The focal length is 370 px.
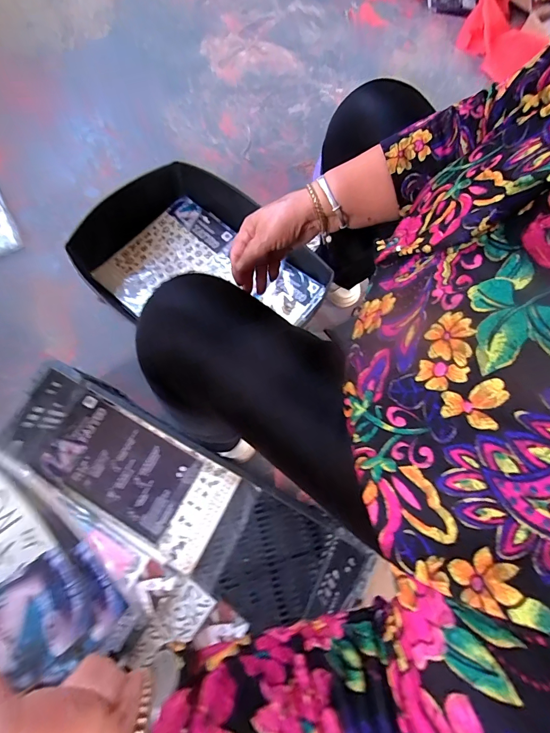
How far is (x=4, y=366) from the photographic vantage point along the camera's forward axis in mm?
804

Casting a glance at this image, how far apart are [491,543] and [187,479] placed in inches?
25.66

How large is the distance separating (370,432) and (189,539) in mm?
582

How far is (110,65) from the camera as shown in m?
0.98

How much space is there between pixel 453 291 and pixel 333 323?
623 millimetres

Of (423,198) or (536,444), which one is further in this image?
(423,198)

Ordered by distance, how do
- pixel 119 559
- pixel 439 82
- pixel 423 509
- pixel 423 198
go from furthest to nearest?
pixel 439 82 > pixel 119 559 > pixel 423 198 > pixel 423 509

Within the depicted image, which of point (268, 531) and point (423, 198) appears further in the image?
point (268, 531)

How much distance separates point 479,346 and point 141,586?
2.339ft

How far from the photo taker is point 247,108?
98.3 cm

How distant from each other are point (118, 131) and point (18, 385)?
74.5 cm

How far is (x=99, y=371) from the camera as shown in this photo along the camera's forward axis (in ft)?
2.68

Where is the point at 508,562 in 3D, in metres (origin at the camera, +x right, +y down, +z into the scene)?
(0.091, 0.073, 0.154)

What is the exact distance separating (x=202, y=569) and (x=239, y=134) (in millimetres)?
1029

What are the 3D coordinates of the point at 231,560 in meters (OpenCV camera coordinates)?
(-0.079, 0.346, 0.732)

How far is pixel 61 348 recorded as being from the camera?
825 millimetres

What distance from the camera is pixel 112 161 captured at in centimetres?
95.6

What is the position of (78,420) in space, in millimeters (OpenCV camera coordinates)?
(-393, 98, 758)

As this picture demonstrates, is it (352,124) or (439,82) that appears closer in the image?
(352,124)

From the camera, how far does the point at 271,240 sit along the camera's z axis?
40.4 cm

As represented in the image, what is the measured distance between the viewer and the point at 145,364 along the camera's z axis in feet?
1.30

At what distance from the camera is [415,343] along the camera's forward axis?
23.0cm

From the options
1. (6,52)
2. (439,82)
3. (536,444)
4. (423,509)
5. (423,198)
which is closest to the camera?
(536,444)
